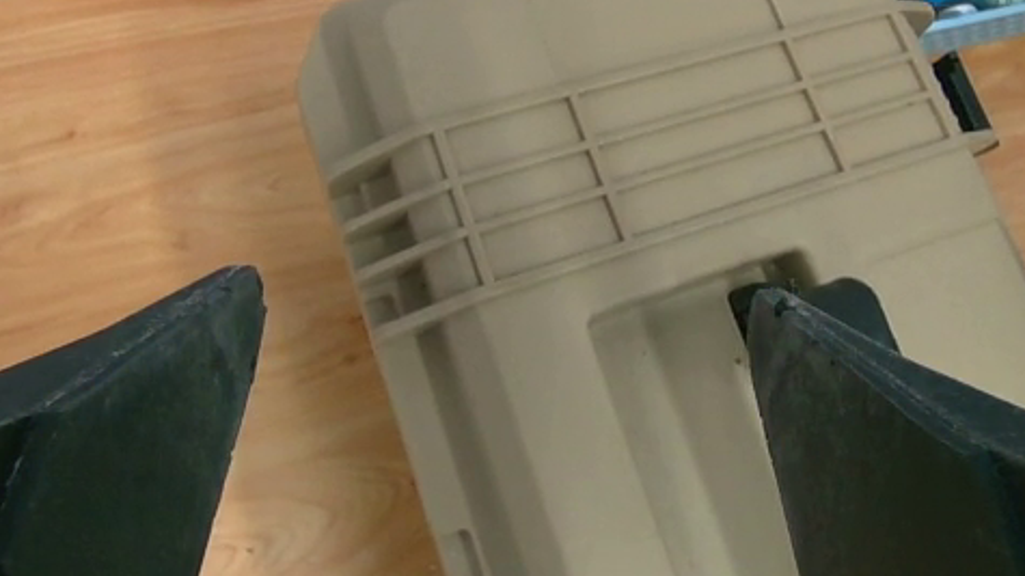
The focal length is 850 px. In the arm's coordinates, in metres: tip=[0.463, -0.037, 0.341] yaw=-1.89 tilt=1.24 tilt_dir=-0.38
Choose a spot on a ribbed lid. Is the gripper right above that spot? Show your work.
Ribbed lid: pixel (665, 186)
Going straight down, the gripper lands at: (443, 383)
Gap right in the picture ≈ 0.068 m
Gap up in the picture ≈ 0.065 m
Picture right, in the arm's axes = (cos(yaw), sin(yaw)) = (cos(-1.89), sin(-1.89)) = (-0.314, -0.949)
Picture up, in the arm's axes = (-sin(yaw), cos(yaw)) = (0.949, -0.314)
Move = gap right × picture right + gap up × picture up = 0.068 × (-0.314, -0.949) + 0.065 × (0.949, -0.314) = (0.040, -0.085) m
Goal = tip + move = (0.463, -0.037) + (0.040, -0.085) = (0.503, -0.122) m
Length of the move = √(0.040² + (-0.085)²) = 0.094 m
Lined up (within 0.02 m)? 0.094 ≥ 0.02, so no
